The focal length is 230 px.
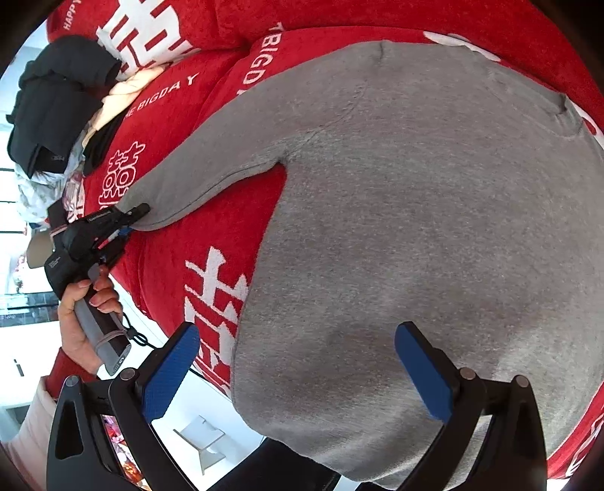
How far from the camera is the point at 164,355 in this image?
0.08 m

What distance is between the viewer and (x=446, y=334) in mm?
122

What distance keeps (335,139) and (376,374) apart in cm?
17.6

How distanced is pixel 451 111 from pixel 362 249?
142 mm

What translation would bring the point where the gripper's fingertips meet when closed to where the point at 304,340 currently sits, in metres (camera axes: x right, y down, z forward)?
(0.004, 0.025, 0.034)

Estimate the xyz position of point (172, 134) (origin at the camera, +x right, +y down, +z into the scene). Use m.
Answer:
(-0.201, -0.199, 0.300)

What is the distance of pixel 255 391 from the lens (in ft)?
0.61

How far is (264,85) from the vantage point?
0.21 metres

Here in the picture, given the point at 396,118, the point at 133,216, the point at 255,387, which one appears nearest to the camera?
the point at 396,118

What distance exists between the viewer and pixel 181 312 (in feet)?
0.79

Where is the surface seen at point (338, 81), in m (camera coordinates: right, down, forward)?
(0.039, -0.165, 0.170)

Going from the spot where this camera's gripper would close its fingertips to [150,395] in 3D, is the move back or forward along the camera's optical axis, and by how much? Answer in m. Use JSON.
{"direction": "back", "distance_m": 0.067}

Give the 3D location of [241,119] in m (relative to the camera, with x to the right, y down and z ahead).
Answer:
(-0.058, -0.146, 0.211)

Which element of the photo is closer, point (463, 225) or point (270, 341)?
point (463, 225)

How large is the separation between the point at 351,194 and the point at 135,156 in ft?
1.31

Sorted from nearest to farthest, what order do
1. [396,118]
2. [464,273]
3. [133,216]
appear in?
[464,273], [396,118], [133,216]

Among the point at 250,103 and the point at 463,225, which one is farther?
the point at 250,103

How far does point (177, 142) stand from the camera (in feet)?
0.97

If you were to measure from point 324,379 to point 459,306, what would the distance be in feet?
0.35

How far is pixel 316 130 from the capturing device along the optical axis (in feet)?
0.56

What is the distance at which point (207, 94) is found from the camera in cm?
29.4

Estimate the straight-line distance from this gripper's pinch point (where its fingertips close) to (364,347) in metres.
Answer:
0.05

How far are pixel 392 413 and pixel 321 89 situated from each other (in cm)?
27.8

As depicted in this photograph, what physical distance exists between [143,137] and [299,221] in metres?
0.38

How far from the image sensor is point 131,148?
0.33 metres

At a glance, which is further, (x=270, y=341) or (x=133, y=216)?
(x=133, y=216)

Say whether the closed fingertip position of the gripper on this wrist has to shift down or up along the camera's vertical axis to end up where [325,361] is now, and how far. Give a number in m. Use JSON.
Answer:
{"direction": "down", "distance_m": 0.039}
